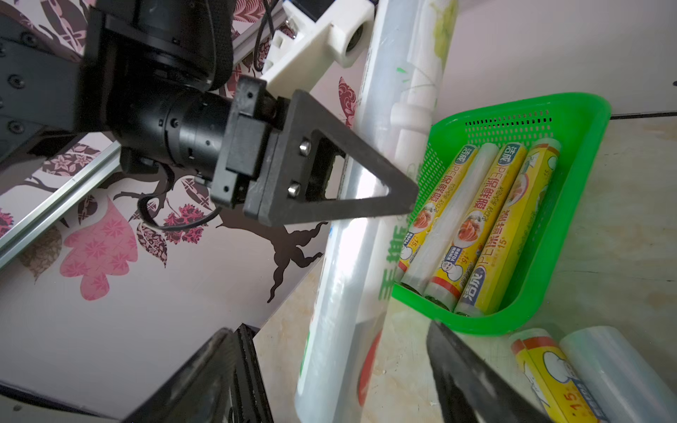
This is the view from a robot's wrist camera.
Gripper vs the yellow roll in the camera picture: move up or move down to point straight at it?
Down.
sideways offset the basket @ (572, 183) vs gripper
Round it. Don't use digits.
Twenty-seven centimetres right.
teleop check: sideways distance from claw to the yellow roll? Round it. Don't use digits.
Twenty centimetres right.
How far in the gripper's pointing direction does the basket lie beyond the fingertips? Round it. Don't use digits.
Nineteen centimetres.
